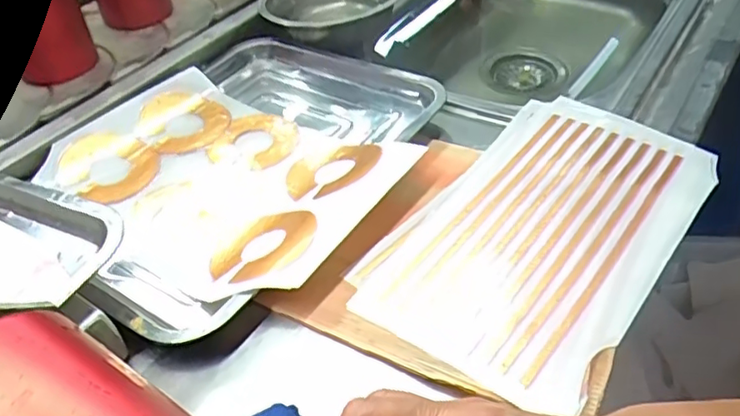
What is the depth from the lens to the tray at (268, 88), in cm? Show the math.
Edge pixels: (110, 317), (369, 61)
True span across the view ≈ 32.8 cm
Span in pixels = √((369 − 110)² + (317 − 61)²) = 364 px
Focal length ≈ 600 px
Distance from the camera = focal length × true span / span in pixels = 600 × 32.8 / 364 = 54.1 cm
